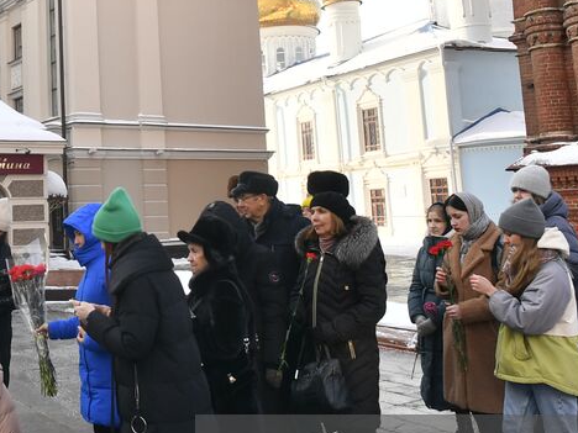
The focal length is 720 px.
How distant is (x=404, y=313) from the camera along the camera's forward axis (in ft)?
39.0

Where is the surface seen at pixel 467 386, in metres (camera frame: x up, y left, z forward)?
(-1.02, -1.02, 4.94)

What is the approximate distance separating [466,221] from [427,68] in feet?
101

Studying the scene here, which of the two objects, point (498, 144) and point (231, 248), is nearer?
point (231, 248)

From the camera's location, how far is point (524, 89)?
53.8ft

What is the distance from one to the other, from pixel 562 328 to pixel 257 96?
23.2m

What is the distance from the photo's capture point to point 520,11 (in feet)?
53.7

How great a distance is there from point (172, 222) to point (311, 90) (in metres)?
20.1

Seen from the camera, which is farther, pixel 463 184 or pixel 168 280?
pixel 463 184

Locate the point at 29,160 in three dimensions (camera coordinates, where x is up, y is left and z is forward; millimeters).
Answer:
(1304, 6197, 16262)

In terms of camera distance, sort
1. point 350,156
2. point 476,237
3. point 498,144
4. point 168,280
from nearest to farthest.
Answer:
point 168,280 → point 476,237 → point 498,144 → point 350,156

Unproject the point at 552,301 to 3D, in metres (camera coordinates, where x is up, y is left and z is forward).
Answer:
(-0.43, -1.36, 4.39)

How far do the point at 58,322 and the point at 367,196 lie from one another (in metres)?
34.9

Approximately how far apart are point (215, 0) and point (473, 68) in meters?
13.8

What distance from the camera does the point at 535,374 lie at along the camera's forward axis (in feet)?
14.8

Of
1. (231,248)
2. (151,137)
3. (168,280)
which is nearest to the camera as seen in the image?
(168,280)

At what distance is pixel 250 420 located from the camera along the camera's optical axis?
4.35m

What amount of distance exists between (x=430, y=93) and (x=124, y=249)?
1285 inches

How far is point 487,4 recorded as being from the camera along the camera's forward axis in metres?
35.8

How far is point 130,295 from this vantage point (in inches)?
126

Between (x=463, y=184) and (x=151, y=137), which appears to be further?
(x=463, y=184)

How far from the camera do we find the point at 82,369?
3916mm

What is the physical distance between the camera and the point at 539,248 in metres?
4.52
